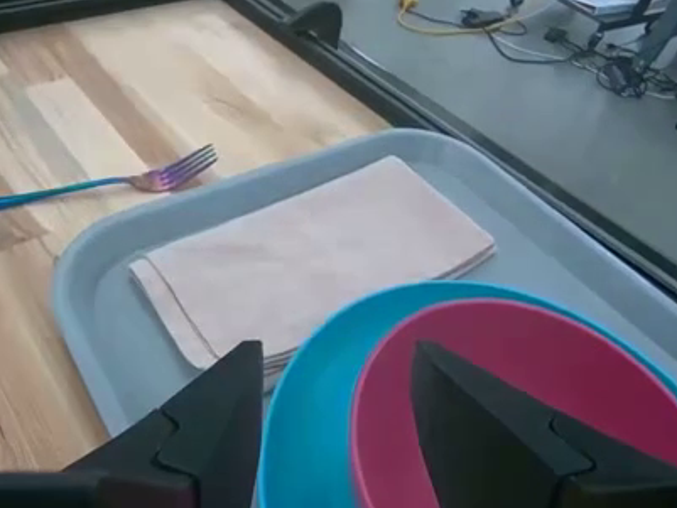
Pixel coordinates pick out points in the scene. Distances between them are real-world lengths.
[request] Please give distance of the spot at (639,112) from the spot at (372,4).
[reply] 140.1 centimetres
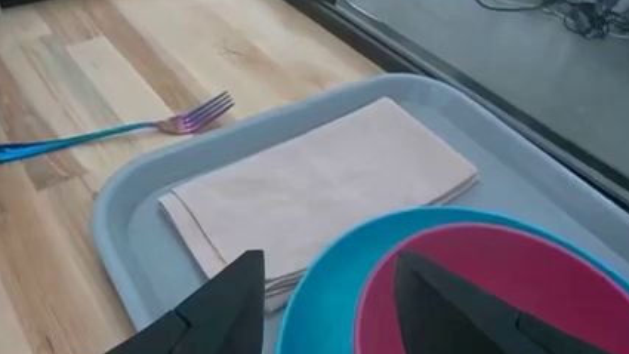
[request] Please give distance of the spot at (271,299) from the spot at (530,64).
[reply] 239.0 centimetres
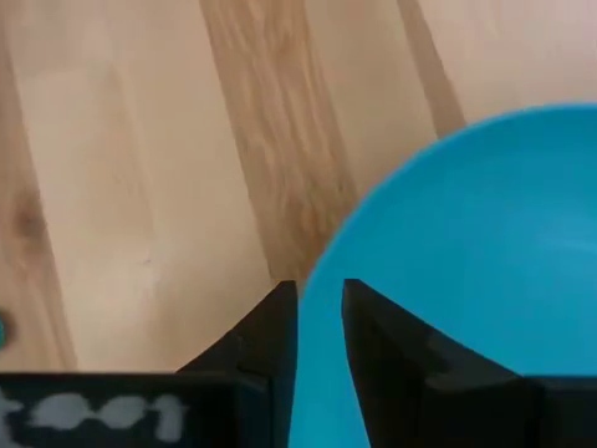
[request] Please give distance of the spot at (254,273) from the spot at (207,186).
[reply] 4.4 centimetres
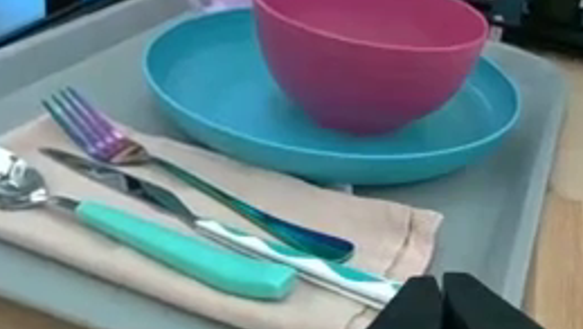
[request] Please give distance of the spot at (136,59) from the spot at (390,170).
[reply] 24.3 centimetres
